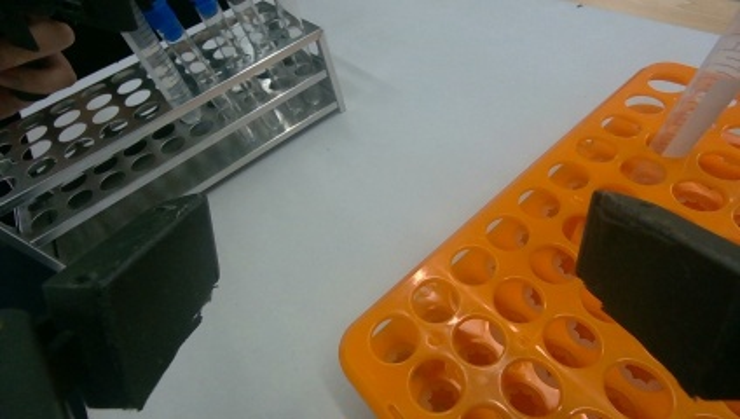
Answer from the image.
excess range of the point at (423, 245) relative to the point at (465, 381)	9.6 cm
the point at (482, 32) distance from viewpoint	36.7 cm
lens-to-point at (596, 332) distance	13.4 cm
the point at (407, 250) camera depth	22.7 cm
